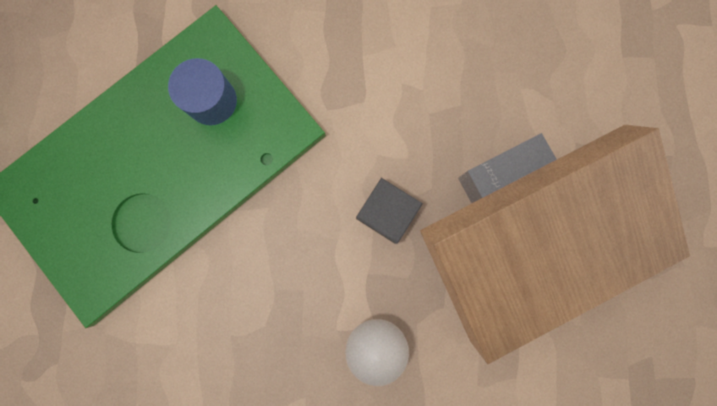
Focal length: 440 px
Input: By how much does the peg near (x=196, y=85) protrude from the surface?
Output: Approximately 1.2 inches
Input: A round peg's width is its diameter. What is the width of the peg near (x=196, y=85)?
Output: Approximately 1.5 inches
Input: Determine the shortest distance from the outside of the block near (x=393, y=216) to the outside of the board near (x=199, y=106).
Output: Approximately 2.1 inches
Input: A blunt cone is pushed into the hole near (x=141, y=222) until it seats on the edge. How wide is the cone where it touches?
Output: Approximately 1.7 inches
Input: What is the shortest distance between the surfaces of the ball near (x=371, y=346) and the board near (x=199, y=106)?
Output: Approximately 4.8 inches
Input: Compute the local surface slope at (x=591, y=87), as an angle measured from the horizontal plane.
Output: Approximately 0°
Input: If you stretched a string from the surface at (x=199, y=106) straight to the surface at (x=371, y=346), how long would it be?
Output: Approximately 7.6 inches
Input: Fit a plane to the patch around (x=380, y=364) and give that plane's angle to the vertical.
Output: Approximately 80°
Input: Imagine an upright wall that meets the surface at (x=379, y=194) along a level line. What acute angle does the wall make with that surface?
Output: Approximately 90°
